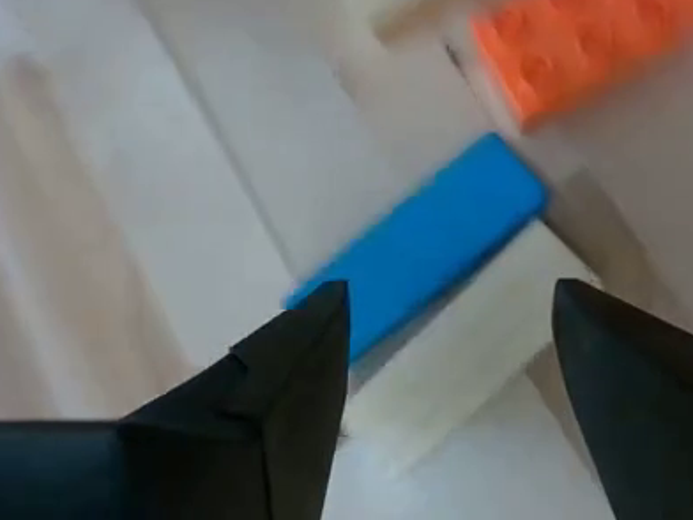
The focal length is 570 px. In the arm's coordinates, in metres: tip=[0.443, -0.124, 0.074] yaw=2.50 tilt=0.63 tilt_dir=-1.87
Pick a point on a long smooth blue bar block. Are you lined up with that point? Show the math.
Long smooth blue bar block: at (421, 244)
Going straight down, the gripper lands at: (477, 319)
Error right in the picture ~ -0.014 m
Error up in the picture ~ 0.020 m
Picture right, in the arm's axes = (cos(yaw), sin(yaw)) = (cos(2.50), sin(2.50)) = (-0.801, 0.598)
Picture up, in the arm's axes = (-sin(yaw), cos(yaw)) = (-0.598, -0.801)
Move = error right * picture right + error up * picture up = -0.014 * (-0.801, 0.598) + 0.020 * (-0.598, -0.801) = (-0.001, -0.024) m
Target = tip + move = (0.443, -0.124) + (-0.001, -0.024) = (0.442, -0.148) m
Length of the move = sqrt((-0.001)**2 + (-0.024)**2) = 0.024 m
Lined up (within 0.02 m)? 0.024 >= 0.02, so no
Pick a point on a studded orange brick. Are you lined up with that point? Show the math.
Studded orange brick: at (603, 11)
Going straight down, the gripper lands at: (477, 319)
Error right in the picture ~ 0.038 m
Error up in the picture ~ 0.078 m
Picture right, in the arm's axes = (cos(yaw), sin(yaw)) = (cos(2.50), sin(2.50)) = (-0.801, 0.598)
Picture up, in the arm's axes = (-sin(yaw), cos(yaw)) = (-0.598, -0.801)
Move = error right * picture right + error up * picture up = 0.038 * (-0.801, 0.598) + 0.078 * (-0.598, -0.801) = (-0.077, -0.040) m
Target = tip + move = (0.443, -0.124) + (-0.077, -0.040) = (0.366, -0.164) m
Length of the move = sqrt((-0.077)**2 + (-0.040)**2) = 0.087 m
Lined up (within 0.02 m)? 0.087 >= 0.02, so no
